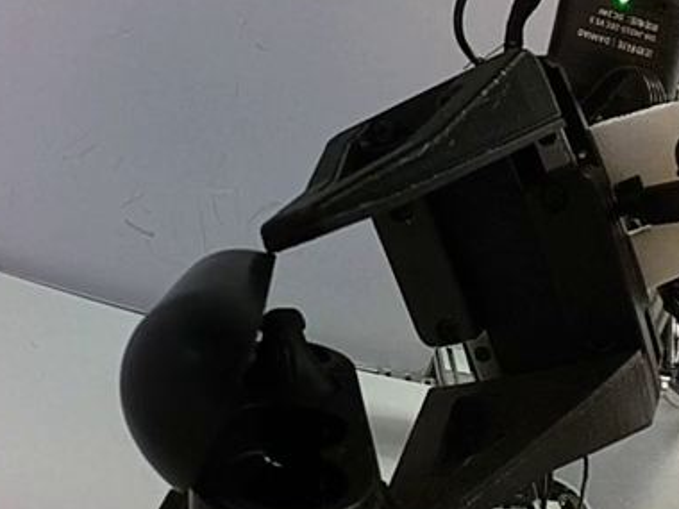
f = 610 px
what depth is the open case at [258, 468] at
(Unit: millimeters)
83
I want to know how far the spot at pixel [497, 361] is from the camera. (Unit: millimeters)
181
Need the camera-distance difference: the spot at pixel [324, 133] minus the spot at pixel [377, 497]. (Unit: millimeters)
663
